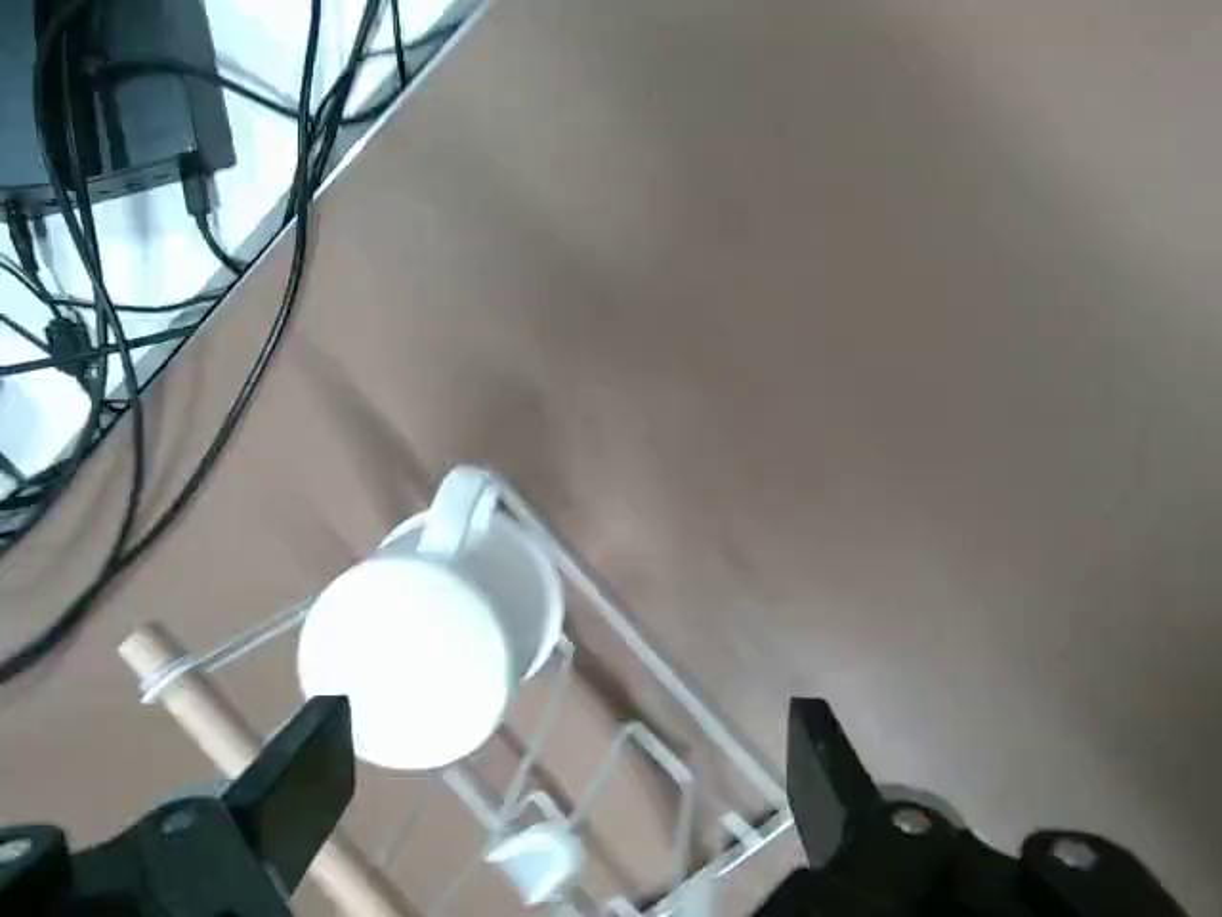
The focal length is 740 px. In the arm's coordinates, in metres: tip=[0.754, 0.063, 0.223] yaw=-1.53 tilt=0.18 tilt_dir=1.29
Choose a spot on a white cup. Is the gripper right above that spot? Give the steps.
White cup: pixel (430, 631)
Going straight down, the gripper lands at: (679, 540)
Gap right in the image: about -0.056 m
Gap up in the image: about -0.001 m
Image right, in the arm's axes = (cos(yaw), sin(yaw)) = (cos(-1.53), sin(-1.53)) = (0.041, -0.999)
Image up, in the arm's axes = (-sin(yaw), cos(yaw)) = (0.999, 0.041)
Move = gap right * image right + gap up * image up = -0.056 * (0.041, -0.999) + (-0.001) * (0.999, 0.041) = (-0.003, 0.056) m
Goal = tip + move = (0.754, 0.063) + (-0.003, 0.056) = (0.751, 0.119) m
Distance to move = sqrt((-0.003)^2 + 0.056^2) = 0.056 m
Lined up (within 0.02 m)? 0.056 >= 0.02, so no
